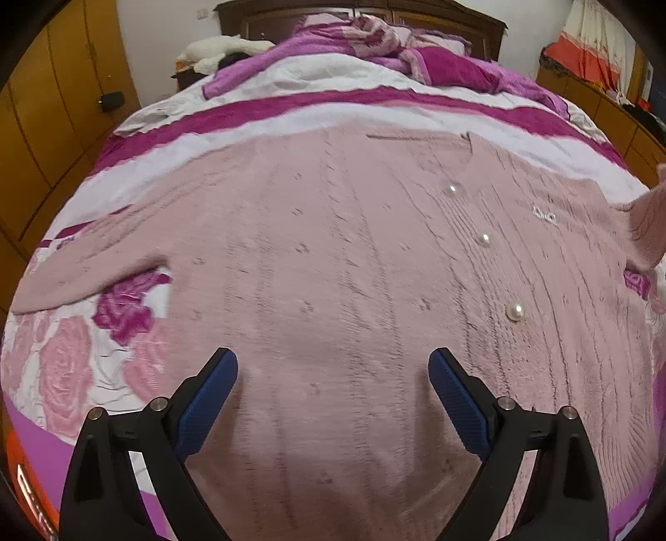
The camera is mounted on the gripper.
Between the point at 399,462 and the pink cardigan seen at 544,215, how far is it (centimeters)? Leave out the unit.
26.6
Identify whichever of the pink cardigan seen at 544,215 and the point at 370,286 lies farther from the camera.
pink cardigan seen at 544,215
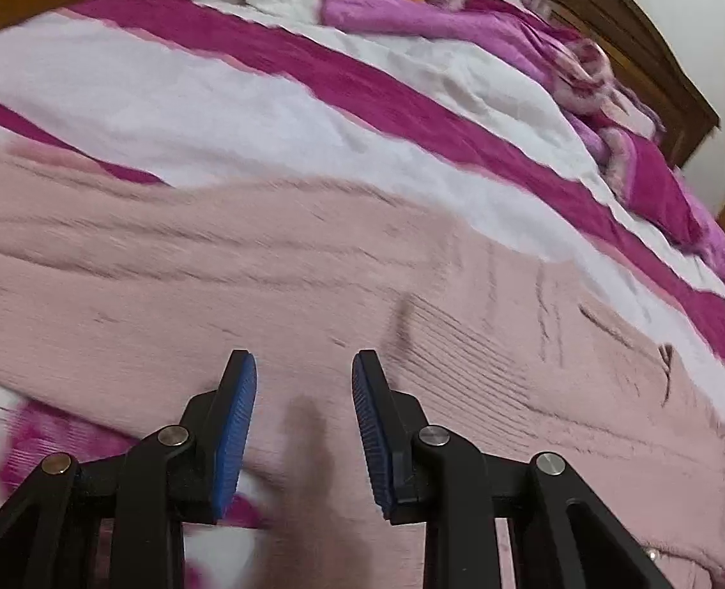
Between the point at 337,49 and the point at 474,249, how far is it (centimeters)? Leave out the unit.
34.3
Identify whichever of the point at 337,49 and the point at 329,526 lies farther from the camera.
point at 337,49
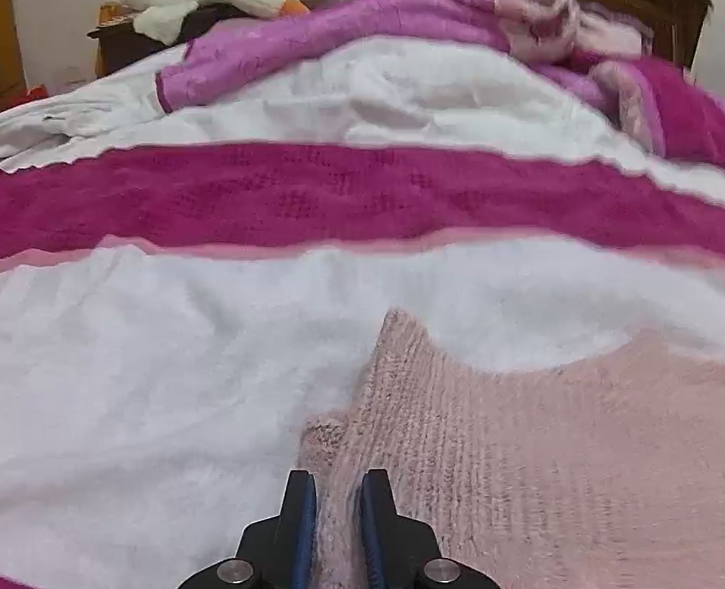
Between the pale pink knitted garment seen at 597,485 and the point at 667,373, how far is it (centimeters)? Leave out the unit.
8.8
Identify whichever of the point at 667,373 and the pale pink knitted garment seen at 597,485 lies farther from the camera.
point at 667,373
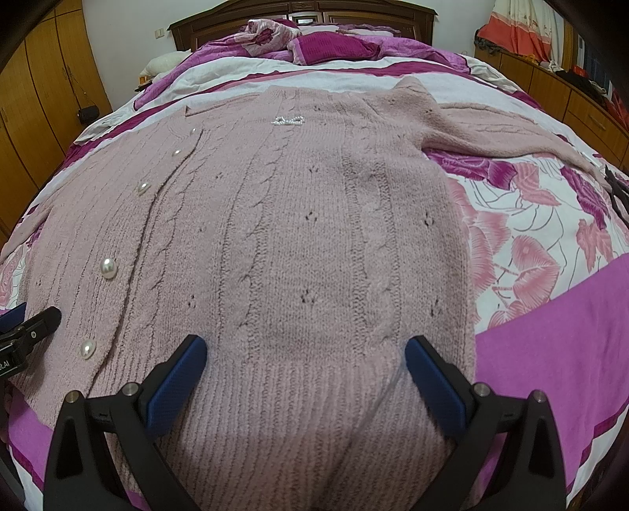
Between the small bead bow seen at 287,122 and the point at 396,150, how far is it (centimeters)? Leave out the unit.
12.1
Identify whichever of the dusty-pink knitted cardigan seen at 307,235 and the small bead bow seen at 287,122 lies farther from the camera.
small bead bow
